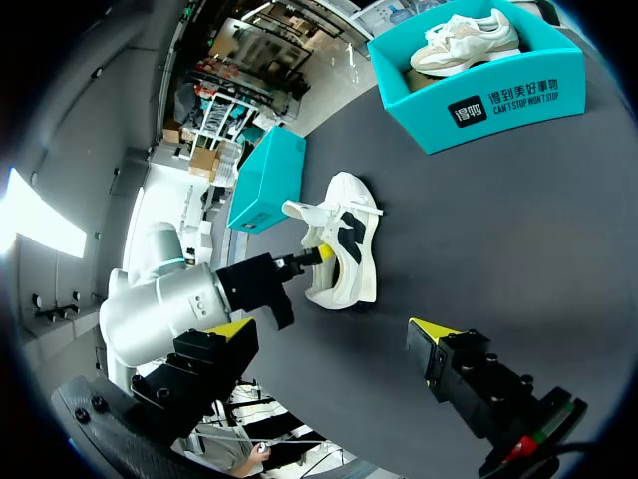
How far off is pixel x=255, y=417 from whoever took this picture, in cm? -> 217.7 cm
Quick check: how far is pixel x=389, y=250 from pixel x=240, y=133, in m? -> 4.029 m
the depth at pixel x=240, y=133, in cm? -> 326.2 cm
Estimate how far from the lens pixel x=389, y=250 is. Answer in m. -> 0.376 m
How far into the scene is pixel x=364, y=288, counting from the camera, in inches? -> 14.4 in
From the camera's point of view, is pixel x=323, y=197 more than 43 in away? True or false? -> false
